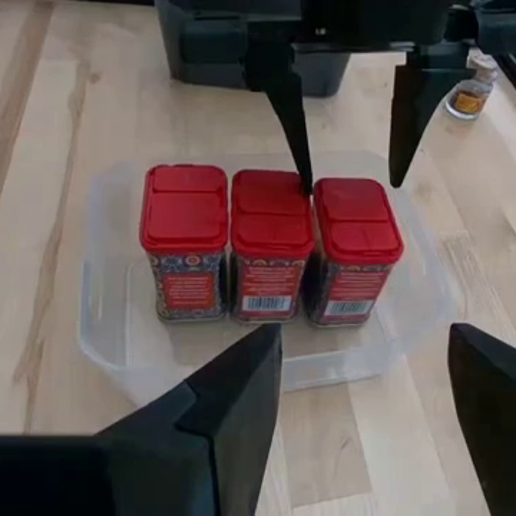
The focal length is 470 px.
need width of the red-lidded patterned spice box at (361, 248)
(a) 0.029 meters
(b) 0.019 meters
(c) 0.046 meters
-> (c) 0.046 meters
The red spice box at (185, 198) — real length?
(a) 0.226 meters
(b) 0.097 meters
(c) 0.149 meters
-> (b) 0.097 meters
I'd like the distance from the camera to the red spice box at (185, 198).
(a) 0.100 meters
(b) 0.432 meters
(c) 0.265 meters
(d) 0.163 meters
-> (c) 0.265 meters
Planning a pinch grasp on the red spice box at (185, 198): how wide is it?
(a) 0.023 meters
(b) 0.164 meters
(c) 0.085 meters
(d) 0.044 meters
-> (d) 0.044 meters
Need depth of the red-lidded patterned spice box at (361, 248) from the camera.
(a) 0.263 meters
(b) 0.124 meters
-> (a) 0.263 meters
